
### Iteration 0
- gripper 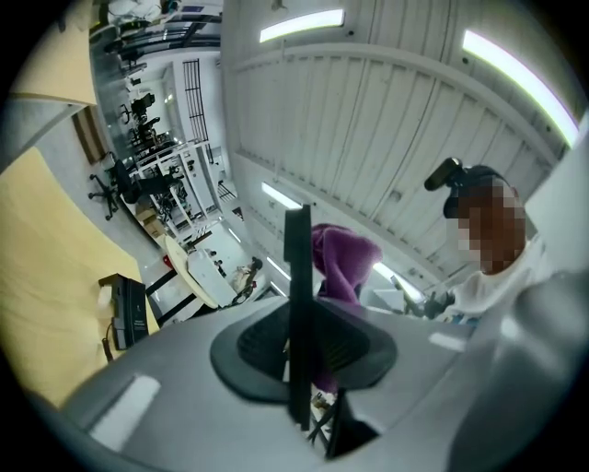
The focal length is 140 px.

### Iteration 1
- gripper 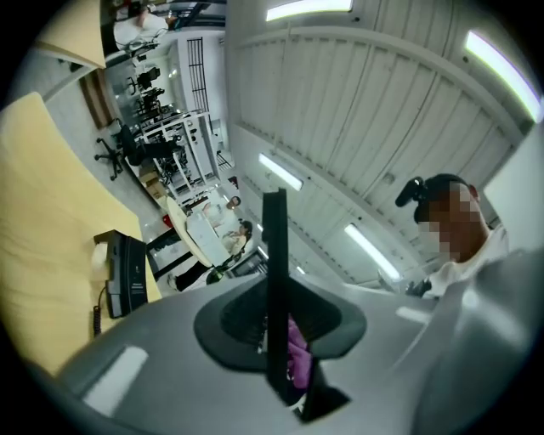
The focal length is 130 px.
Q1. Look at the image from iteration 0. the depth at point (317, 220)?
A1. 2.55m.

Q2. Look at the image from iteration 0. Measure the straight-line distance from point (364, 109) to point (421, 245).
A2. 1.75m.

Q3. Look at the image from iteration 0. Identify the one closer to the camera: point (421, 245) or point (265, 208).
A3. Point (421, 245).

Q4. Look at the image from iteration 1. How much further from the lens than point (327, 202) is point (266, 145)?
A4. 0.43m.

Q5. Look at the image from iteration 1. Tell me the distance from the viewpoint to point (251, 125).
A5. 2.62m.

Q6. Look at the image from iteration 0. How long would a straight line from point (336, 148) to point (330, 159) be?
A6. 0.17m.

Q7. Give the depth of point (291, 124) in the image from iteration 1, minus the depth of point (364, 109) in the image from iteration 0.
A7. 0.78m.

